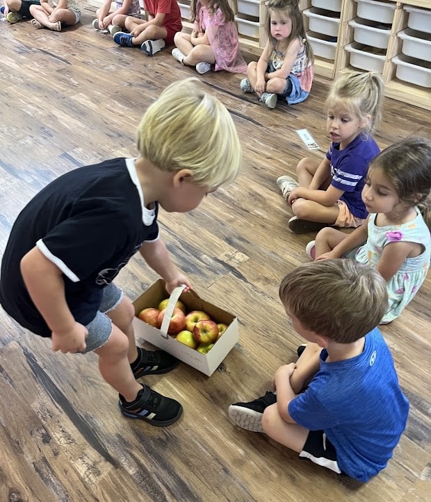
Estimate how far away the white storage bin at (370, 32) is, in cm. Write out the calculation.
Endpoints: (349, 23), (390, 35)
Real span ≈ 24.5 cm
Span in pixels = √((390 - 349)² + (35 - 23)²) = 43 px
Focal length ≈ 460 px
Distance from the camera = focal length · real span / span in pixels = 460 · 24.5 / 43 = 262.1 cm
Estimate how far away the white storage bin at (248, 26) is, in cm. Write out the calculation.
Endpoints: (235, 20), (259, 29)
Real span ≈ 17.9 cm
Span in pixels = √((259 - 235)² + (29 - 20)²) = 26 px
Distance from the camera = focal length · real span / span in pixels = 460 · 17.9 / 26 = 316.7 cm
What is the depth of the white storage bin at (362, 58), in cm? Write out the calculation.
Endpoints: (344, 48), (385, 59)
Real span ≈ 25.3 cm
Span in pixels = √((385 - 344)² + (59 - 48)²) = 42 px
Distance from the camera = focal length · real span / span in pixels = 460 · 25.3 / 42 = 277.1 cm
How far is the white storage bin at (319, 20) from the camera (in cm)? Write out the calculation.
Endpoints: (303, 13), (339, 25)
Real span ≈ 23.4 cm
Span in pixels = √((339 - 303)² + (25 - 13)²) = 38 px
Distance from the camera = focal length · real span / span in pixels = 460 · 23.4 / 38 = 283.3 cm
